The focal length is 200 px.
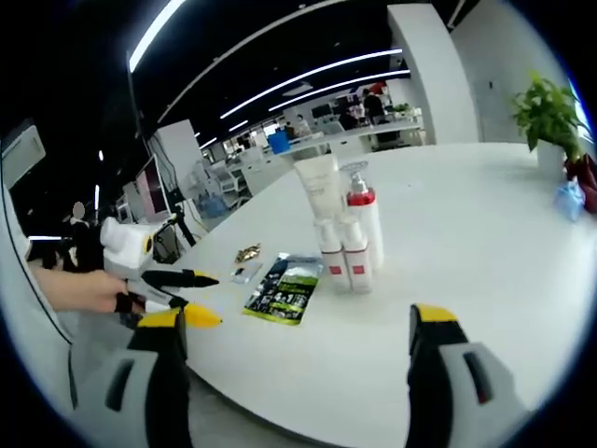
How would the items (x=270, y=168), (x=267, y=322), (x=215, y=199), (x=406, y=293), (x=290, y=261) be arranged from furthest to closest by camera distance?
(x=215, y=199), (x=270, y=168), (x=290, y=261), (x=267, y=322), (x=406, y=293)

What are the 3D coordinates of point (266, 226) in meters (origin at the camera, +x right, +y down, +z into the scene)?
(-0.092, 0.011, 0.584)

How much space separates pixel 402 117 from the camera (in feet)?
12.571

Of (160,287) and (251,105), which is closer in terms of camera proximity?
(160,287)

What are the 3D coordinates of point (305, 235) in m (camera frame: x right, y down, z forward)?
(0.020, 0.031, 0.457)

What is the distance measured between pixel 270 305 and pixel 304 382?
14.4 centimetres

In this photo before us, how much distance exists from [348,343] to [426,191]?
436mm

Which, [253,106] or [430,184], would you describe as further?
[253,106]

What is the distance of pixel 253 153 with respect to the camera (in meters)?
3.068

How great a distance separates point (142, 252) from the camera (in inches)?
7.30

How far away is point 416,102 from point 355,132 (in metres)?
4.040

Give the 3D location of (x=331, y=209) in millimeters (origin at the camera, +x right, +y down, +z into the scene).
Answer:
(47, -18, 264)

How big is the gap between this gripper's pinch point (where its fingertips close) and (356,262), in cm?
11.6

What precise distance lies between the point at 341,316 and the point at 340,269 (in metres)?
0.066

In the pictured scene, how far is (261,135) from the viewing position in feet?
16.500

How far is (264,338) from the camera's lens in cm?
23.8

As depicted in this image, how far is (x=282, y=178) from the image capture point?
113.0cm

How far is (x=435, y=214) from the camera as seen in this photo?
0.342 metres

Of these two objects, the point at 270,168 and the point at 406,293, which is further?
the point at 270,168

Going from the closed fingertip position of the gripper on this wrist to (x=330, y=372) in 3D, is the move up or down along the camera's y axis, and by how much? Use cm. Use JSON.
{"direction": "down", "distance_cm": 11.1}

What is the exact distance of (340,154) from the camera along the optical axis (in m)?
2.268

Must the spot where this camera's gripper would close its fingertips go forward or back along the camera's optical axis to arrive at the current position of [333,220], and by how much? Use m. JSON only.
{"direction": "forward", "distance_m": 0.103}

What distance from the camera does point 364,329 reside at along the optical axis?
0.202m

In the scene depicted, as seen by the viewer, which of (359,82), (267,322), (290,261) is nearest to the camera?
(267,322)

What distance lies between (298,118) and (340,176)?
5480 mm

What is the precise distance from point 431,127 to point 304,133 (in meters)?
3.502

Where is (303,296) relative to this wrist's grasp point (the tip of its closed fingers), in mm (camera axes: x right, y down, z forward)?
(-1, 59, 160)
